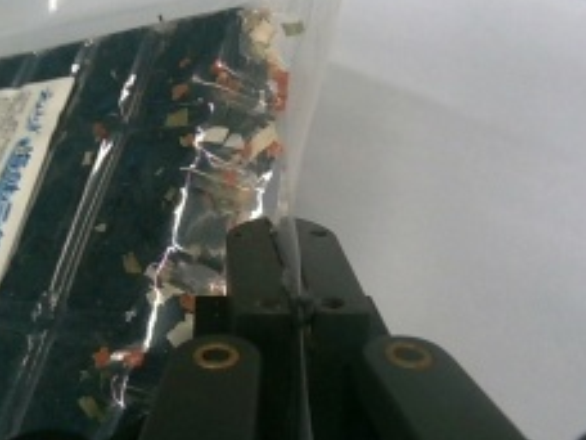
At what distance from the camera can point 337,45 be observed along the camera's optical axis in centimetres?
20.0

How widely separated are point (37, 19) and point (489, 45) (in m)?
0.19

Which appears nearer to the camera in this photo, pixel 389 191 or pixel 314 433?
pixel 314 433

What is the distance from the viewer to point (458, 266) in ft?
0.51

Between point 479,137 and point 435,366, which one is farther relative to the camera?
point 479,137

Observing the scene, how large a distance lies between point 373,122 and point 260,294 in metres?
0.11

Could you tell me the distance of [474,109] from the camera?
0.18 m

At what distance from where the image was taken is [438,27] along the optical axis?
19.5 cm

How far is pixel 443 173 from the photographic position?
16.9 cm

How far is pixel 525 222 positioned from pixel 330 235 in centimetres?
7.1

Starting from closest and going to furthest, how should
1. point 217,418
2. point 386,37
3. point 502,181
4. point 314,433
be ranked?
point 217,418 → point 314,433 → point 502,181 → point 386,37

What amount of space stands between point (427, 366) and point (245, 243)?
4.9 cm

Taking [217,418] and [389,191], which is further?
[389,191]

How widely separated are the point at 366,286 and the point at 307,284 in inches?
2.80

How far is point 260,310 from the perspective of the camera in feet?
0.27

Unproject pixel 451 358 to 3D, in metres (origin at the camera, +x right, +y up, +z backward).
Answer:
(0.020, -0.018, -0.073)

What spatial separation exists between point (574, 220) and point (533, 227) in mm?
10

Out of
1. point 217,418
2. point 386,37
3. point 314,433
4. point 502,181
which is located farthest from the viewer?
point 386,37

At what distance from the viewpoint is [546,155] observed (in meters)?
0.17

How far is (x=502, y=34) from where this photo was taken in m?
0.19

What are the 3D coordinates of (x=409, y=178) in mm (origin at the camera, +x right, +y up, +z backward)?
(34, 12, -170)

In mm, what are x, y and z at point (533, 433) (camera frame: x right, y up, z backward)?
(55, -49, -134)

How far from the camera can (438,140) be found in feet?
0.57
